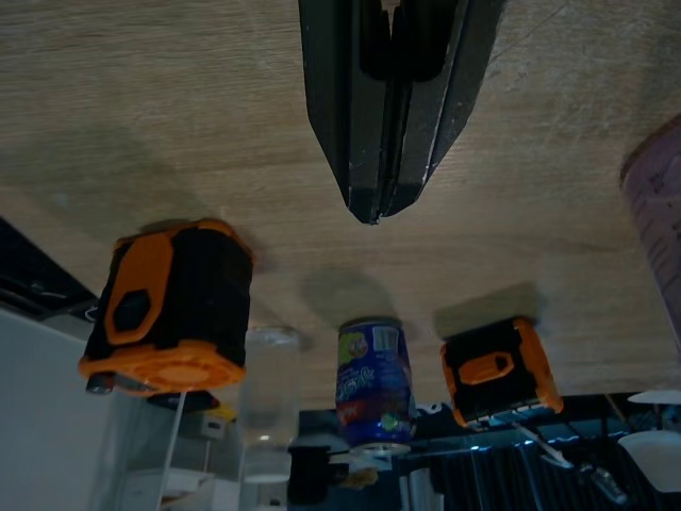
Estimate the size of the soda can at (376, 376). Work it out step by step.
Physical size ≈ 10.5 cm
Edges: (376, 318), (376, 454)
Apparent size = 454 - 318 = 136 px
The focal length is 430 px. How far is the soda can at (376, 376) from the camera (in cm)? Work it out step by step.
Depth = focal length * physical size / apparent size = 430 * 10.5 / 136 = 33.2 cm
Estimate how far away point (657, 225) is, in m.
0.197
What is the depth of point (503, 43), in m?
0.162
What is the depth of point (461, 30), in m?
0.063
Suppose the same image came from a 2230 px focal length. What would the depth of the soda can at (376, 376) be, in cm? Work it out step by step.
Depth = focal length * physical size / apparent size = 2230 * 10.5 / 136 = 172.2 cm
